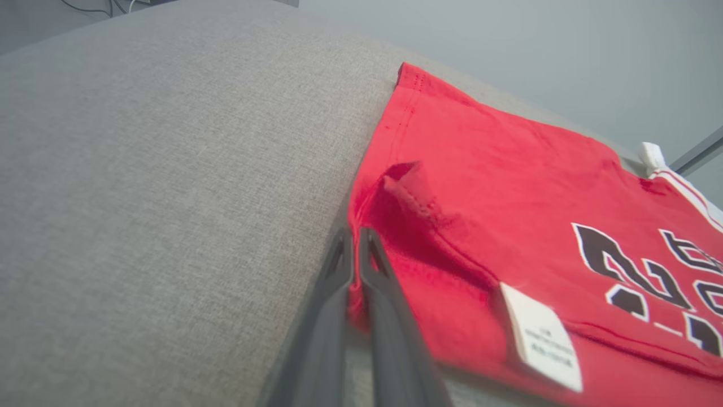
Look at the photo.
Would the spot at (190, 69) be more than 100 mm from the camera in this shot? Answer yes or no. Yes
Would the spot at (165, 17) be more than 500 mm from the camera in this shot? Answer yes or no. No
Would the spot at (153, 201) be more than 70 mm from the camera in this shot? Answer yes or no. Yes
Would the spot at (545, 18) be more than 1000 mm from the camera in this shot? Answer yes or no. No
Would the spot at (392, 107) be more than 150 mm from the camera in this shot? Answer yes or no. Yes
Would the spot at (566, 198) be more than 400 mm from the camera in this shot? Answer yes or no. No
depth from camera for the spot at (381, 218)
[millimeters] The distance between the lens and the spot at (381, 218) is 131 mm.
